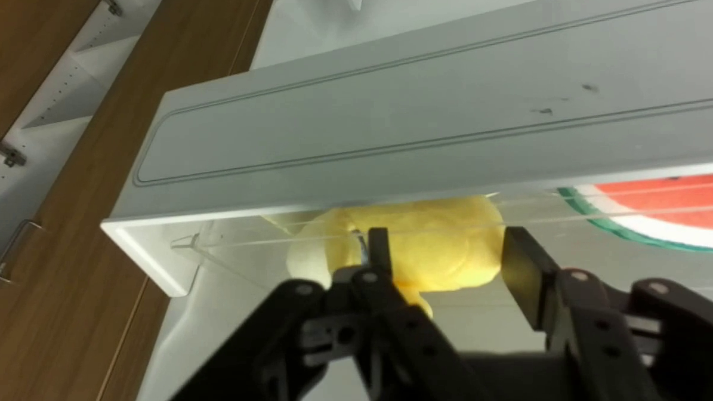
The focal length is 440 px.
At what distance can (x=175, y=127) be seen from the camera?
233 mm

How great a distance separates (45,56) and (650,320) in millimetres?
1534

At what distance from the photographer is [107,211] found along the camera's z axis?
786 millimetres

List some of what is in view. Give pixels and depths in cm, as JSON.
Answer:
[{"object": "red watermelon", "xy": [678, 204], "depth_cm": 16.9}]

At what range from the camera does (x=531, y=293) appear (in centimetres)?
13.9

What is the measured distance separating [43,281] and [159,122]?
0.673m

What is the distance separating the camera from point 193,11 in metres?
1.119

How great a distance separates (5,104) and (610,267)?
1.386 meters

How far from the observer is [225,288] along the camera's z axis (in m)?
0.299

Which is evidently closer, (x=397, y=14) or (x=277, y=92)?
(x=277, y=92)

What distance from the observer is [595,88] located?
0.486 ft

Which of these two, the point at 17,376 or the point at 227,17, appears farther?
the point at 227,17

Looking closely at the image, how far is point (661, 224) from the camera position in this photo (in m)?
0.175

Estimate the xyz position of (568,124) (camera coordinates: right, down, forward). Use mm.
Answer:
(70, -25, 144)

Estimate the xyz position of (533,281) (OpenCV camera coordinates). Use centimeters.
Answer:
(5.6, 2.6, 13.8)

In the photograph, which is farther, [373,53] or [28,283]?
[28,283]

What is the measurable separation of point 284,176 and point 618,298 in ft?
0.412

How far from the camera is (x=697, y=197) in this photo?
0.547ft
